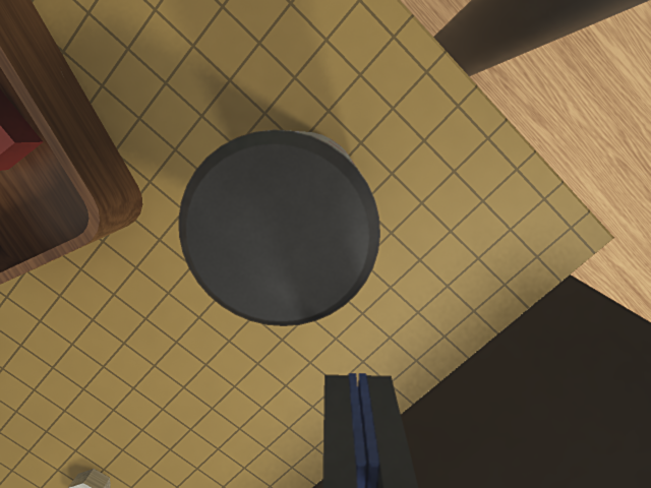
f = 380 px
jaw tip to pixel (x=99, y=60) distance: 23.0 cm
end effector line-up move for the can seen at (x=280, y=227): Left 2.4 cm, up 4.6 cm
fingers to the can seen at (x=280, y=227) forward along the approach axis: 1.8 cm
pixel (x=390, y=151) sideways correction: Right 2.9 cm
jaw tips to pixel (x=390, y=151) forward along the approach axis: 14.0 cm
